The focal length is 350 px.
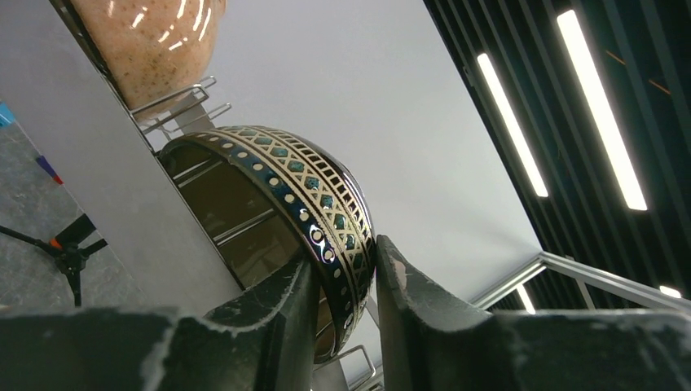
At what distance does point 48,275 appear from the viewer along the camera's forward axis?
552 millimetres

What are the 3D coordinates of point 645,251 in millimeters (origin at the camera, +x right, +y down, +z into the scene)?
(1710, 317, 2020)

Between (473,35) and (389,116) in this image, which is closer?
(389,116)

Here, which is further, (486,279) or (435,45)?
(486,279)

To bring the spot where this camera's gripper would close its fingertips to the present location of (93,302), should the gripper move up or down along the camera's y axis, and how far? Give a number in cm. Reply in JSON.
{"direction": "down", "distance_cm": 16.8}

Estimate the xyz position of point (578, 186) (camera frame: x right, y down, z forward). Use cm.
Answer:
(144.0, -6.6, 220.5)

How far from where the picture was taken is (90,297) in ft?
2.004

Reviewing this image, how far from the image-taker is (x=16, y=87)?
11.3 centimetres

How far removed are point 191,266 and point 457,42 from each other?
108.03 inches

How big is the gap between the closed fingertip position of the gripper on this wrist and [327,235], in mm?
35

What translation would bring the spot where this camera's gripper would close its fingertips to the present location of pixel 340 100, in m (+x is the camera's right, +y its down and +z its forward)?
(-0.024, -0.251, 0.703)

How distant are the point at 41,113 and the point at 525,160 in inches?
105.89

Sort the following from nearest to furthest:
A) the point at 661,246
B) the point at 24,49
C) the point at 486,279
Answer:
the point at 24,49 < the point at 486,279 < the point at 661,246

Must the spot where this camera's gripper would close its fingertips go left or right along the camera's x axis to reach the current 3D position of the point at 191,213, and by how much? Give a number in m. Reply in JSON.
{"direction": "left", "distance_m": 0.056}

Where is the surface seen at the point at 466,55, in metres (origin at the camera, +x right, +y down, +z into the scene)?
(0.823, -1.002, 2.493)

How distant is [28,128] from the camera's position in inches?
4.57

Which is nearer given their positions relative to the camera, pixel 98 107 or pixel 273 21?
pixel 98 107

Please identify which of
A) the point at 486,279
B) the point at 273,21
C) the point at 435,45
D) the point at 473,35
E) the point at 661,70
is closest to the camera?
the point at 273,21

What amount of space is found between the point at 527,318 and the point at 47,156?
14.9cm

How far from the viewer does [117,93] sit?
5.02 inches

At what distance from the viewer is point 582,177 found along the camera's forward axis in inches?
86.33

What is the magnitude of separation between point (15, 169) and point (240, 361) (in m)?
0.820

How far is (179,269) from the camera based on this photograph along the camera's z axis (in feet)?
0.422

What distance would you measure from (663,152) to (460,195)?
136.0 centimetres

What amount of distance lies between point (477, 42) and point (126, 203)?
2.608 metres

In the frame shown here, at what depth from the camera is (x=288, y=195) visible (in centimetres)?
11.3

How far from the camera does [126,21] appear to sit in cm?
11.7
